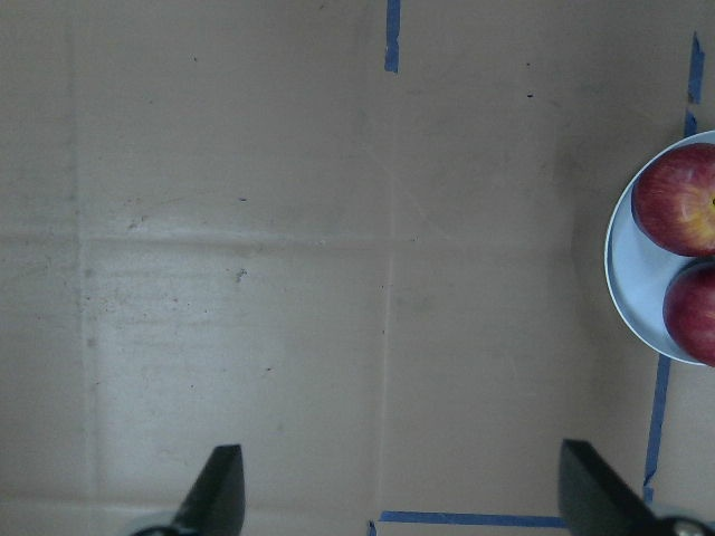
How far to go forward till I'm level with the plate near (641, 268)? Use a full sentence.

Measured along the approach axis, the fingertips are short of the plate near (641, 268) by 10.2in.

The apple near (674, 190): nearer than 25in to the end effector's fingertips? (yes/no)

Yes

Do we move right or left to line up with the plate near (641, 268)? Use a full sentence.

For alignment with the plate near (641, 268), the direction of travel is right.

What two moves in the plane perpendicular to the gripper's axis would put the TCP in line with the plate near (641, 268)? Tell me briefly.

It's 8.3in to the right and 1.3in up.

